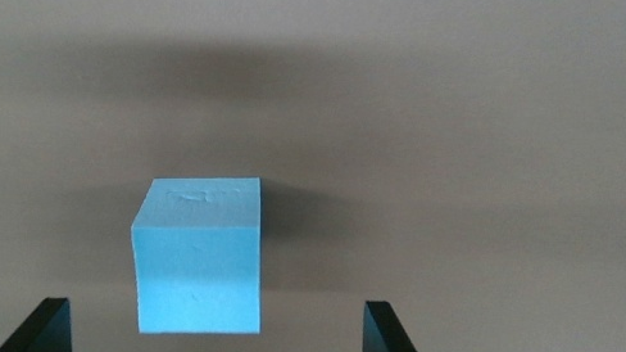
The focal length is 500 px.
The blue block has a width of 52 mm.
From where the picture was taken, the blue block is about 208 mm away.
